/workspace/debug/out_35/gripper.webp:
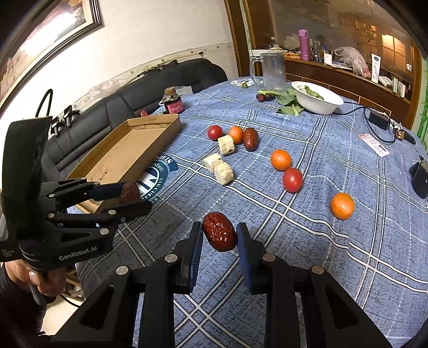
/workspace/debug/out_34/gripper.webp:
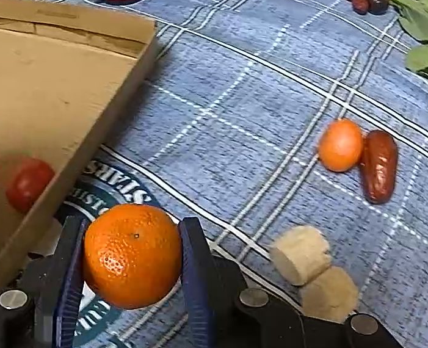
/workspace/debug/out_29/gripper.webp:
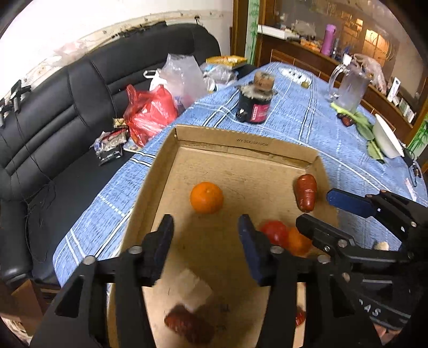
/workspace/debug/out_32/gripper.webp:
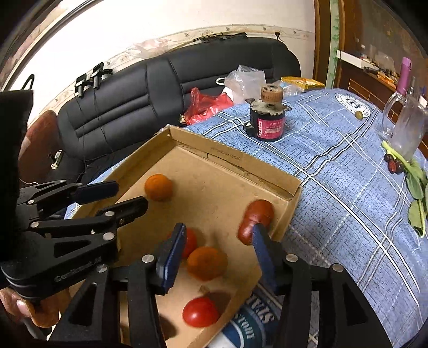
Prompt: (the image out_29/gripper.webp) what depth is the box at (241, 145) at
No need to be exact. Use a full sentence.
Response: The estimated depth of the box at (241, 145) from the camera is 0.21 metres.

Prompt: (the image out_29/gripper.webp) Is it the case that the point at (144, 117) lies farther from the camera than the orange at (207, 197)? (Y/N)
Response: Y.

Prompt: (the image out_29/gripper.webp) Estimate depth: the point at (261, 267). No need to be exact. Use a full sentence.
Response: The distance from the camera to the point at (261, 267) comes out to 0.07 metres.

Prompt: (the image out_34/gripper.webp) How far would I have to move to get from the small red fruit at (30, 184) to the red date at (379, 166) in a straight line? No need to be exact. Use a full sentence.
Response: The segment joining the small red fruit at (30, 184) and the red date at (379, 166) has a length of 0.21 metres.

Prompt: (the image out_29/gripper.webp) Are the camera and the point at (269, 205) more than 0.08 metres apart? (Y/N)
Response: Y.

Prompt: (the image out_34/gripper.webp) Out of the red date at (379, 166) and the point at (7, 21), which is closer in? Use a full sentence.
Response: Of the red date at (379, 166) and the point at (7, 21), the camera is closer to the red date at (379, 166).

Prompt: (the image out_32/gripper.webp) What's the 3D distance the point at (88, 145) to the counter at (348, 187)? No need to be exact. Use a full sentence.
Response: The actual distance between the point at (88, 145) and the counter at (348, 187) is close to 1.27 metres.

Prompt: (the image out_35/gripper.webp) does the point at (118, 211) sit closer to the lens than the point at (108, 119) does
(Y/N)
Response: Y.

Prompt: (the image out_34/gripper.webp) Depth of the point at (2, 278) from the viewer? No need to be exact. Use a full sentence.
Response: The distance between the lens and the point at (2, 278) is 0.16 metres.

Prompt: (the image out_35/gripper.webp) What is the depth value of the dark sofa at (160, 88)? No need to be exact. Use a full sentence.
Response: Seen from the camera, the dark sofa at (160, 88) lies at a depth of 1.08 metres.

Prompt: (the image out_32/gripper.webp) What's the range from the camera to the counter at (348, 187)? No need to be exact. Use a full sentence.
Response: The counter at (348, 187) has a depth from the camera of 0.18 metres.

